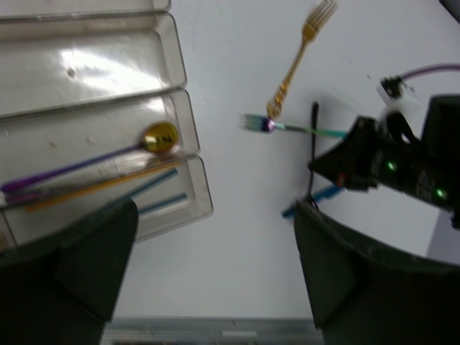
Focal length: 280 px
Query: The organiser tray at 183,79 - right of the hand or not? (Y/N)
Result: N.
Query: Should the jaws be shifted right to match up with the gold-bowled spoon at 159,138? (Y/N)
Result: N.
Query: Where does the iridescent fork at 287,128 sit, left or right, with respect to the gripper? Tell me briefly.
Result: Confirmed: right.
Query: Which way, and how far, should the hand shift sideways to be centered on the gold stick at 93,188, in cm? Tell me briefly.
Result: About 15.7 cm to the left.
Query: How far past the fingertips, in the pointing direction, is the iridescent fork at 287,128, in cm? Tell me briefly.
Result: Approx. 26.8 cm.
